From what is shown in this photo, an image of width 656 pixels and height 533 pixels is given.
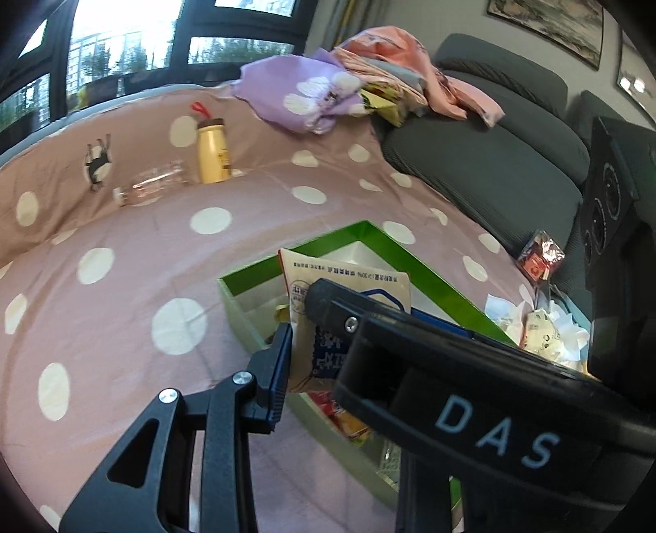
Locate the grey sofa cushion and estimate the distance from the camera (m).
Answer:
(492, 164), 0.578 m

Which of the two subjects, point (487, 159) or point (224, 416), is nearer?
point (224, 416)

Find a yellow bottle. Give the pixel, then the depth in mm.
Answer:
(211, 152), 432 mm

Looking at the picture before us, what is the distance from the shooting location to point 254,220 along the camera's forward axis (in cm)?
38.8

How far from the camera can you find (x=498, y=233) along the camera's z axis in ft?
1.918

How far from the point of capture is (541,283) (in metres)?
0.469

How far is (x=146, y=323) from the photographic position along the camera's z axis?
0.225m

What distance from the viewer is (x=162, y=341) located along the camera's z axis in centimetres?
21.8

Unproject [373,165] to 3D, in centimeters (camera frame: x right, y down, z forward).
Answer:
(13.4, -30.8, 69.9)

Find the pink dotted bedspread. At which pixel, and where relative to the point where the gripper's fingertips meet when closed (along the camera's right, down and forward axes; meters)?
[123,287], offset (-0.264, -0.010, 0.114)

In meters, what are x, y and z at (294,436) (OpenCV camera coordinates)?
(-0.031, 0.149, 0.186)

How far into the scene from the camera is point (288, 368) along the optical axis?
101mm

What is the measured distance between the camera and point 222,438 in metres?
0.051

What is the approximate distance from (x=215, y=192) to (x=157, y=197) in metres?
0.122

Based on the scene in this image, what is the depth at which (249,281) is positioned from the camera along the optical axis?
0.782ft

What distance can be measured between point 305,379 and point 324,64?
2.459ft

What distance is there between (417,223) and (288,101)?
394 mm

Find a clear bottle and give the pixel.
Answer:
(152, 187)

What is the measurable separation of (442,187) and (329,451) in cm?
71.2

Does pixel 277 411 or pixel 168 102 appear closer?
pixel 277 411
